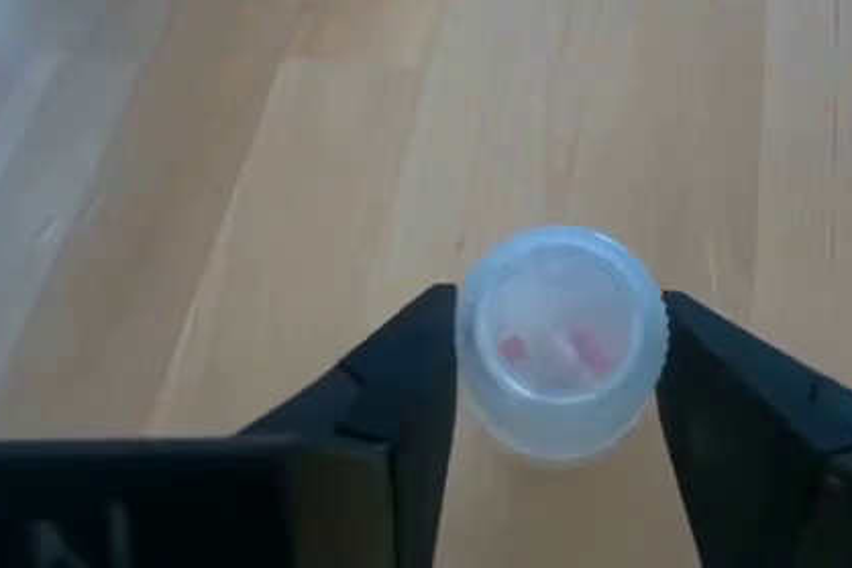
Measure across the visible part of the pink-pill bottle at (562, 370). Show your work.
Real span ~ 3.5 cm
Opposite edges: (562, 226), (562, 459)
Apparent span = 459 - 226 = 233 px
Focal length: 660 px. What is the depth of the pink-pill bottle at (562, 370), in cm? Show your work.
Depth = focal length * real span / apparent span = 660 * 3.5 / 233 = 9.9 cm
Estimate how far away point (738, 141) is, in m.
0.17
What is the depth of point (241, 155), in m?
0.19
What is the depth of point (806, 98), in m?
0.17
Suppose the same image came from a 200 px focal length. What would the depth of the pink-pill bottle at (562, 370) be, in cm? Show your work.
Depth = focal length * real span / apparent span = 200 * 3.5 / 233 = 3.0 cm
